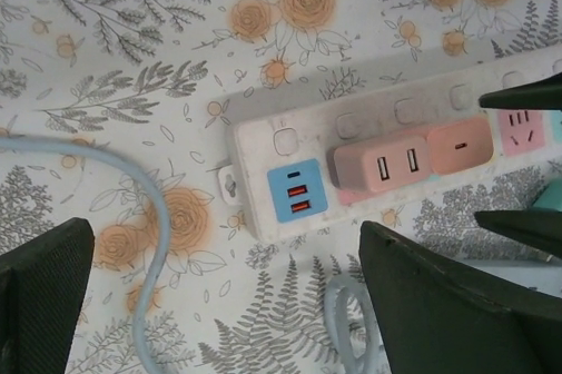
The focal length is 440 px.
[request] Determine whether the gripper is lined up with the power strip located at (275, 147) to a tolerance of 3 centimetres.
[reply] No
